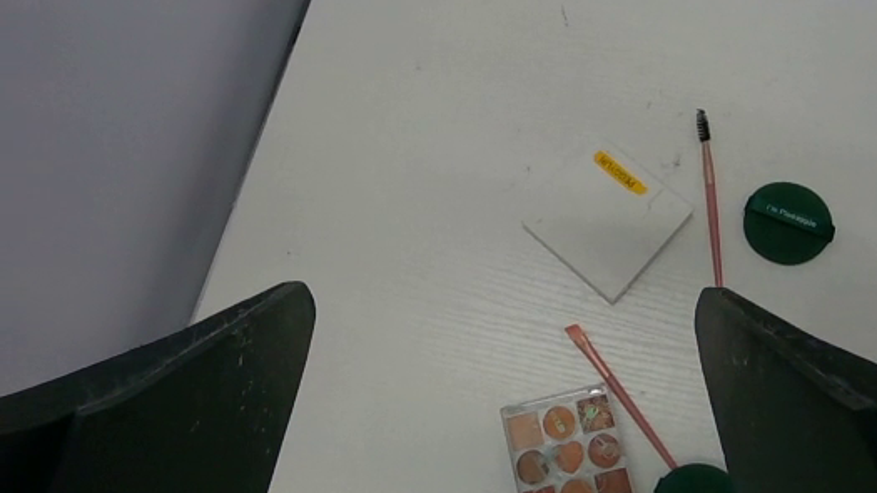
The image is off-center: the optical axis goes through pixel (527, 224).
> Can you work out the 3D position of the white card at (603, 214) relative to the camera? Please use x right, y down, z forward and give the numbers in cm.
(4.7, -0.6, 40.3)
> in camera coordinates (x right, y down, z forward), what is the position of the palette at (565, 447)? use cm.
(2.1, 12.7, 37.1)
